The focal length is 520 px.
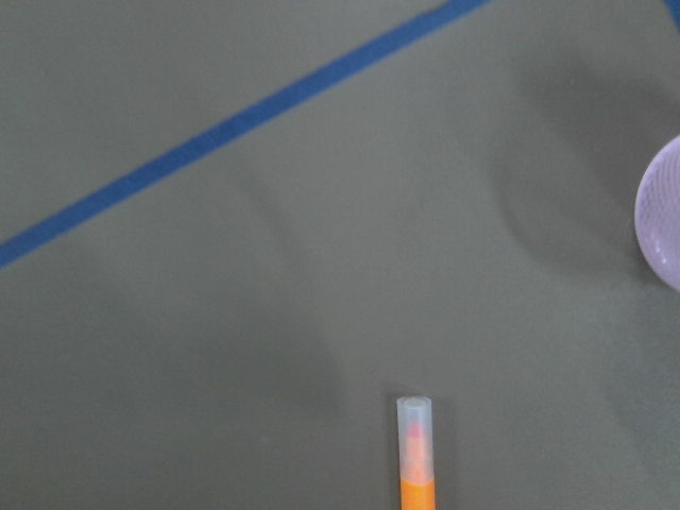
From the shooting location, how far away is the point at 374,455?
0.848 ft

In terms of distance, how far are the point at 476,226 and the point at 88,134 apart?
0.654 ft

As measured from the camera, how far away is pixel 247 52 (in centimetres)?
25.6

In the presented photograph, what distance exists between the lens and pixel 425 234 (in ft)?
0.839

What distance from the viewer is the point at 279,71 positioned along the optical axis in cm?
25.6

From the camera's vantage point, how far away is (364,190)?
25.6 centimetres

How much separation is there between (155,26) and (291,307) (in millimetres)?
156

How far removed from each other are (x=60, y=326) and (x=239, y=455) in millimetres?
112

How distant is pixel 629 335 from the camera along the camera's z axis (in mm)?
253

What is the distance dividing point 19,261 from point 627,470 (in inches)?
12.69

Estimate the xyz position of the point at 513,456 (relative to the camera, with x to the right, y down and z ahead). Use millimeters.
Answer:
(66, 99, 257)

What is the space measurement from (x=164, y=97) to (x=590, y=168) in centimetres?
21.3

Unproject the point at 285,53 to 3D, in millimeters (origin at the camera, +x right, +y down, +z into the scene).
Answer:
(-47, -100, 256)

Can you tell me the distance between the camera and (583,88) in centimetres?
25.1

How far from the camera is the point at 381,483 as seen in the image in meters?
0.259

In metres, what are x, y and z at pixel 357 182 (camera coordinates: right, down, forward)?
(-0.012, -0.037, 0.256)

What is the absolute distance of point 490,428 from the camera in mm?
257

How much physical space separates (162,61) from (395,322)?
175mm
